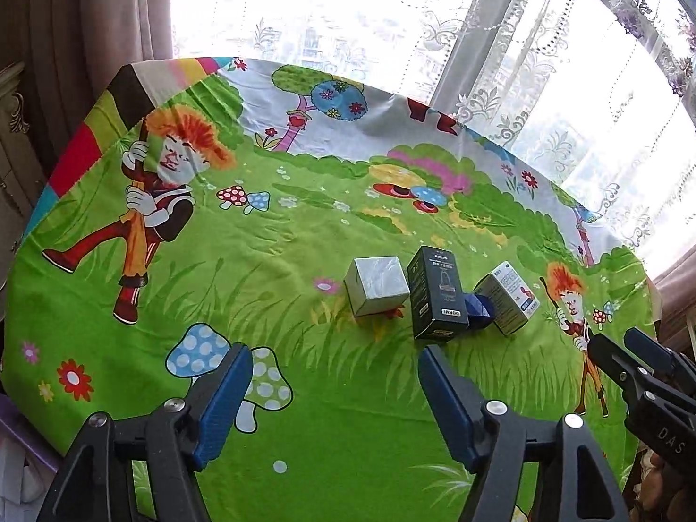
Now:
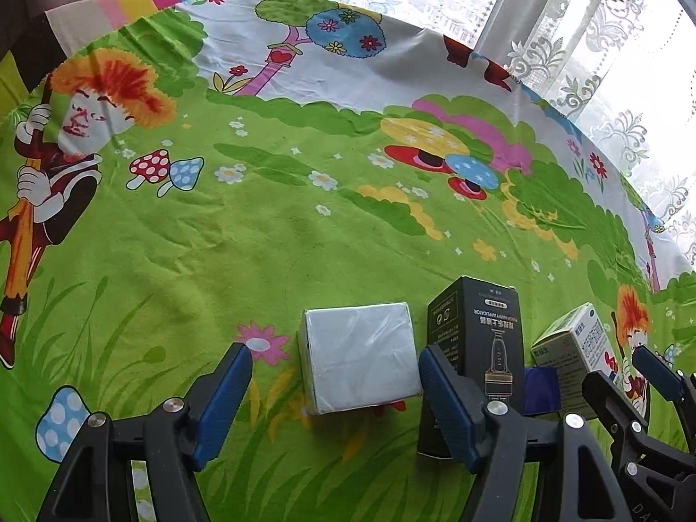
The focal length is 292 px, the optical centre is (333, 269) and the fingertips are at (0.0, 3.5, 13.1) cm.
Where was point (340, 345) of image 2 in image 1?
[371, 273]
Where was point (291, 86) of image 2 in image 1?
[308, 145]
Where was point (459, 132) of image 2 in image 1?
[419, 171]
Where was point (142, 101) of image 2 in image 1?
[212, 150]
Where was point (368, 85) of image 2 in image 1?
[358, 142]
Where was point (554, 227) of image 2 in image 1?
[487, 226]
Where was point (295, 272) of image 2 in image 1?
[337, 252]
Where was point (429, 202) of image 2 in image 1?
[402, 216]
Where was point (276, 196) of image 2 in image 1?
[318, 214]
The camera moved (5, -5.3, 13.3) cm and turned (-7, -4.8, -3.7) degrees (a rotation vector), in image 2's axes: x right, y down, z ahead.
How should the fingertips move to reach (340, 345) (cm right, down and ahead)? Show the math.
Match in image 1: (371, 273)
Lens distortion: small
Without the rotation = (371, 273) rotated by (7, 4.8, 3.7) degrees = (397, 240)
Shift in y = 240 - 345 = -105 px
Pixels from centre = 240 - 269 = -29 px
Depth = (focal length · move down - pixels from centre · move ahead) / shift = (292 · (-5.3) - (-29) · 13.3) / (-105) = (-1547.6 - (-385.7)) / (-105) = -1161.9 / (-105) = 11.1 cm
Right of the camera = (x - centre x) · depth / focal length = (340 - 333) · 11.1 / 292 = 0.3 cm
Down from the camera = (y - centre y) · depth / focal length = (345 - 269) · 11.1 / 292 = 2.9 cm
Offset = (right, down, depth) - fingertips = (0.3, 2.9, 11.1) - (0.0, 3.5, 13.1) = (0.3, -0.6, -2.0) cm
Would closing now pinch that exact spot? maybe
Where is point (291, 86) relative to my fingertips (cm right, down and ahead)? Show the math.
Match in image 1: (308, 145)
Lens distortion: too large to triangulate
Estimated depth ≈ 24.0 cm
Right of the camera ≈ -4.1 cm
Down from the camera ≈ -17.7 cm
Offset = (right, down, depth) - fingertips = (-4.1, -17.7, 24.0) - (0.0, 3.5, 13.1) = (-4.1, -21.2, 10.9) cm
Would closing now pinch that exact spot? no
